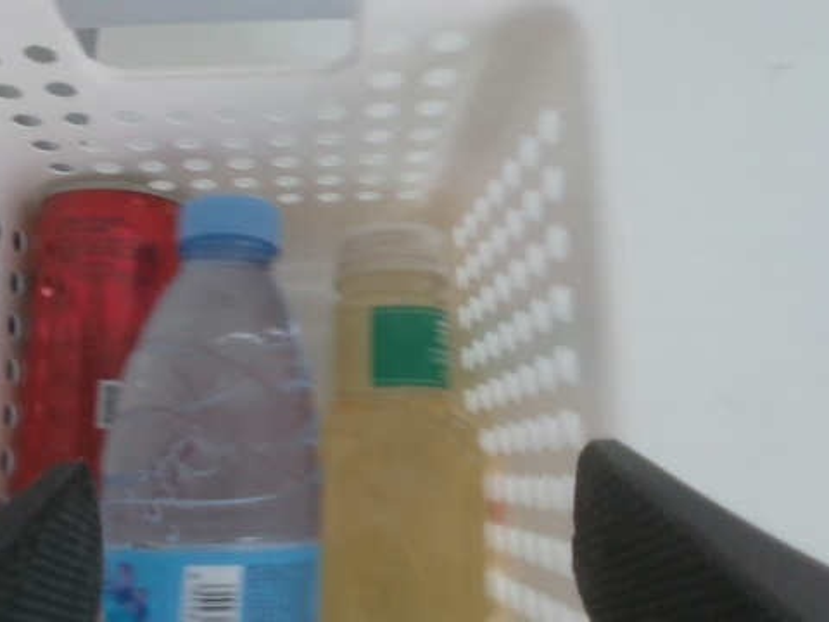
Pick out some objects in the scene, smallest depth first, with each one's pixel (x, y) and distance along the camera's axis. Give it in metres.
clear plastic water bottle: [209, 498], 0.205 m
yellow bottle: [405, 510], 0.238 m
red can: [101, 258], 0.269 m

